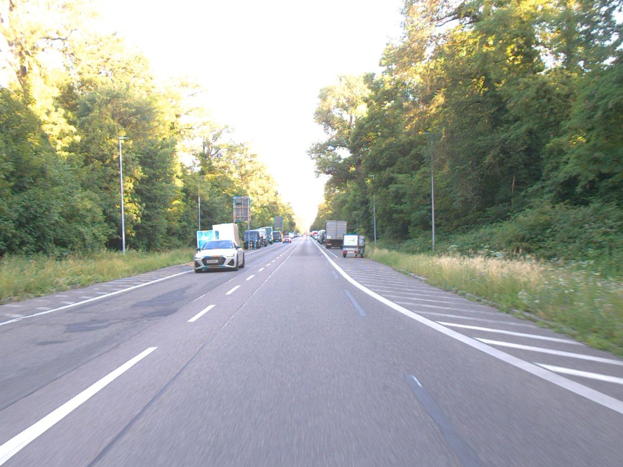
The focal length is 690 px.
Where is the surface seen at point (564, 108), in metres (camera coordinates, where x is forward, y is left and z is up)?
(37.78, -13.84, 6.54)

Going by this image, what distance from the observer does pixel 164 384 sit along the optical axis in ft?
23.3

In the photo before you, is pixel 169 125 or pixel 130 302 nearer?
pixel 130 302

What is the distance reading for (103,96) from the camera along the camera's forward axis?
58052 millimetres

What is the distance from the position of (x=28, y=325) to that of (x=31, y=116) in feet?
93.5

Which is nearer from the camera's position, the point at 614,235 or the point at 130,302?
the point at 130,302

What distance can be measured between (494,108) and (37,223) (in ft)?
91.7

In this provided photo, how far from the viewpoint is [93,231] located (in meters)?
40.8

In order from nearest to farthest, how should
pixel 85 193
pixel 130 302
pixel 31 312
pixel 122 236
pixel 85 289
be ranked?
pixel 31 312 → pixel 130 302 → pixel 85 289 → pixel 85 193 → pixel 122 236

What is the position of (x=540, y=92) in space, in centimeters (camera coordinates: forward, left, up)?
(3693, -1224, 718)

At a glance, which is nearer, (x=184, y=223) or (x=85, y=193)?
(x=85, y=193)

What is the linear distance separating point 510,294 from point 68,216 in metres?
31.2

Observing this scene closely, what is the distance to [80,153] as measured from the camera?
5435 centimetres

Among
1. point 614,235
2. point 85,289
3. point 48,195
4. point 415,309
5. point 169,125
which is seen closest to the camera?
point 415,309

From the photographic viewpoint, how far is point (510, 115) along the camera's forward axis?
39.7m

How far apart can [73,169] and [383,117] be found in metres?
33.4

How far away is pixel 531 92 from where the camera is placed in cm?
3596

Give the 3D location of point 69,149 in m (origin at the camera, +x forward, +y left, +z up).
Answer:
(53.83, 18.76, 6.23)

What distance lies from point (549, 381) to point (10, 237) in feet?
97.4

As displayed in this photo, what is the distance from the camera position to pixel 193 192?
7466cm

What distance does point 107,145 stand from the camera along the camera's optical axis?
55.7 meters

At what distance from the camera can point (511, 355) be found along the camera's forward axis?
892 centimetres

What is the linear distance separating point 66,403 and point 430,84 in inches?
1604
